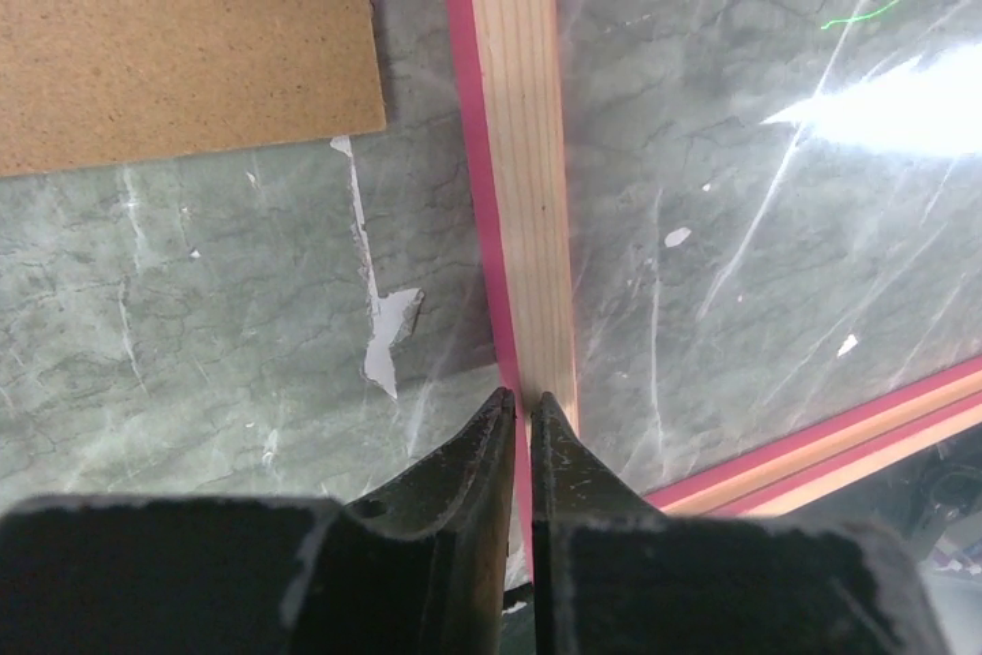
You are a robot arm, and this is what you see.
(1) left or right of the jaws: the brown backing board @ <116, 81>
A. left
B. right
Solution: A
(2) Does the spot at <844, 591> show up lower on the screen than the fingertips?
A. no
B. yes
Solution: B
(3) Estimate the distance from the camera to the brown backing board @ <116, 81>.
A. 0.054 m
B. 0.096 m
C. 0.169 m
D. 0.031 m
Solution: B
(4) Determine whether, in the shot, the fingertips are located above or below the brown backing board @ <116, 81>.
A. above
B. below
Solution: B
